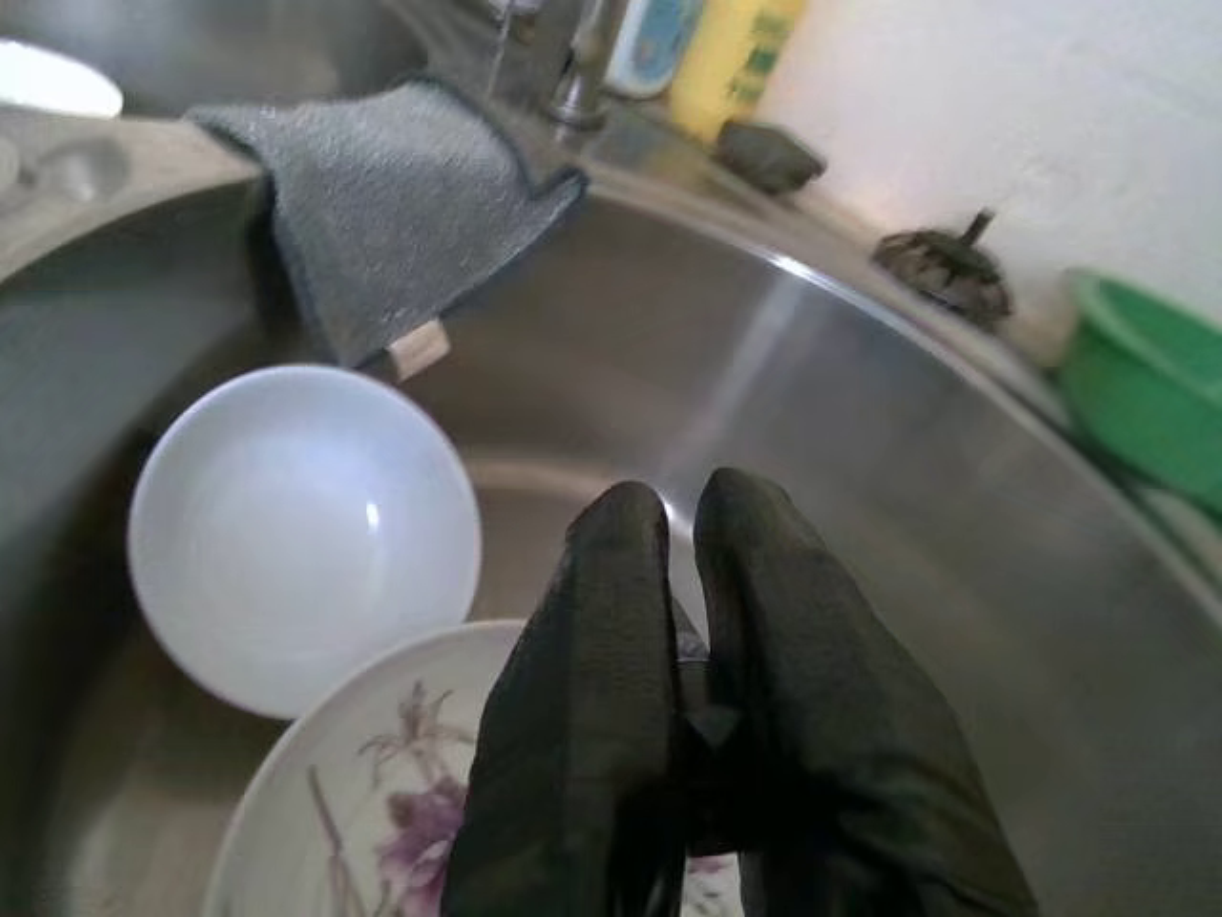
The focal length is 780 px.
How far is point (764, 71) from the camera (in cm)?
42.1
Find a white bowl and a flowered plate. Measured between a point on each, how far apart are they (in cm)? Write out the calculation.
White bowl: pixel (306, 537), depth ~ 30.5 cm
Flowered plate: pixel (363, 822), depth ~ 25.1 cm
Gap in the image plane ~ 9.5 cm
Depth gap = 30.5 - 25.1 = 5.4 cm
Distance = sqrt(gap in the image plane**2 + depth gap**2) = sqrt(9.5**2 + 5.4**2) = 10.9 cm
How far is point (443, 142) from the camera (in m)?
0.306
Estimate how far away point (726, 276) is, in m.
0.368
